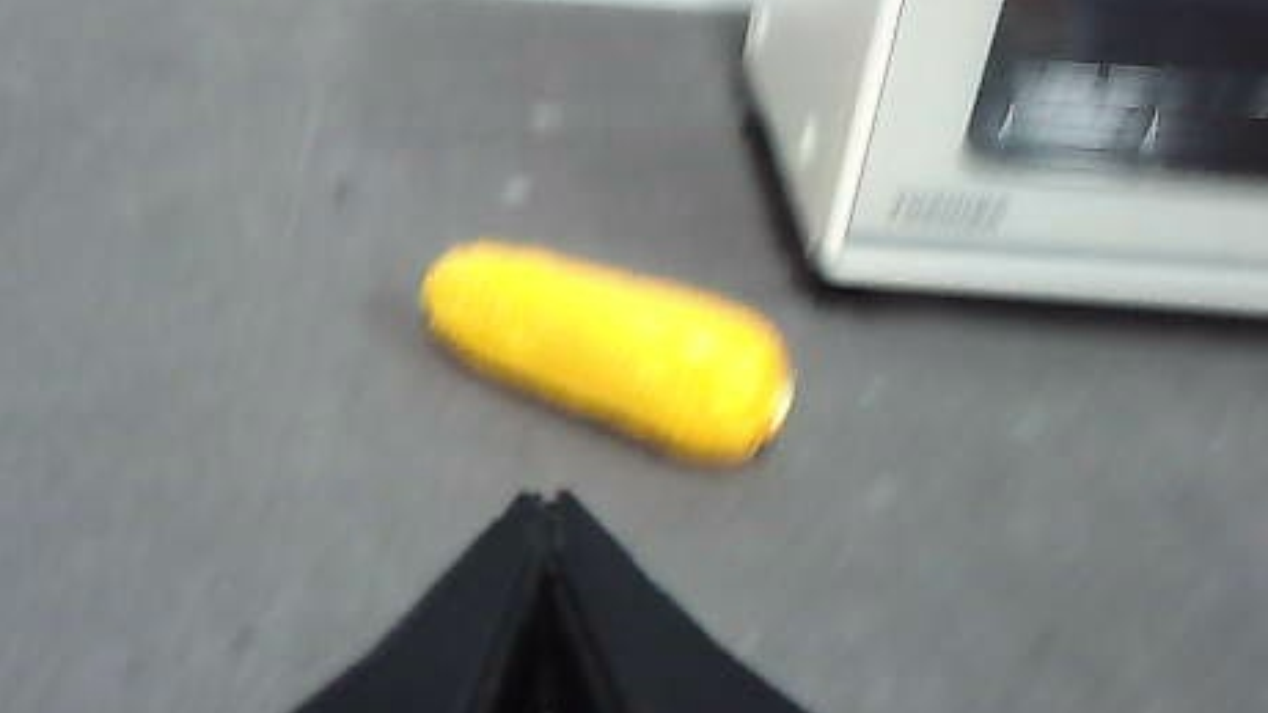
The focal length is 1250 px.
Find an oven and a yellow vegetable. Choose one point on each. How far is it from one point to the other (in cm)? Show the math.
Oven: pixel (1098, 31), depth ≈ 40.8 cm
Yellow vegetable: pixel (609, 350), depth ≈ 39.2 cm
Difference in the image plane ≈ 19.0 cm
Depth difference = 40.8 − 39.2 = 1.6 cm
Straight-line distance = √(difference in the image plane² + depth difference²) = √(19.0² + 1.6²) = 19.1 cm
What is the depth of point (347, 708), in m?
0.087
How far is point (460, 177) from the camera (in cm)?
55.6
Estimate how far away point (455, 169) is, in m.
0.560
